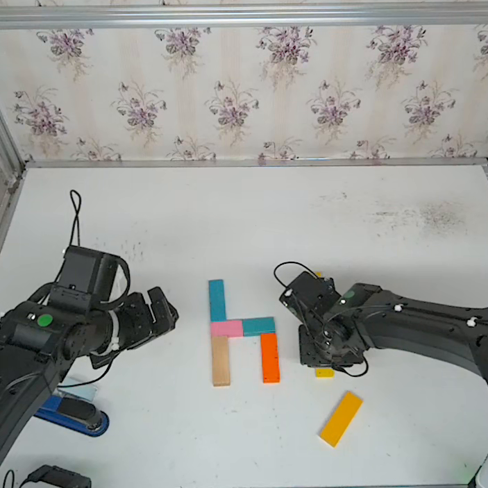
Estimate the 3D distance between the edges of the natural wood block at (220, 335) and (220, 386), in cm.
9.1
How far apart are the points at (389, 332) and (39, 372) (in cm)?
39.0
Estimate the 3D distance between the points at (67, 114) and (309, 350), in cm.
75.8
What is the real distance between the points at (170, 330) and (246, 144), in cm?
64.3
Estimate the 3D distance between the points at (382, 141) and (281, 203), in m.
0.310
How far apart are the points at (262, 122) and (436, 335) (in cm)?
74.8
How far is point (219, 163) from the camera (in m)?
1.266
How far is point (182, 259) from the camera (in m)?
1.055
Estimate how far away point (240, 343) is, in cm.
93.8
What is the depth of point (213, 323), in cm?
94.8
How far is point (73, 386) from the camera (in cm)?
63.4
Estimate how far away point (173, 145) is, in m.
1.228
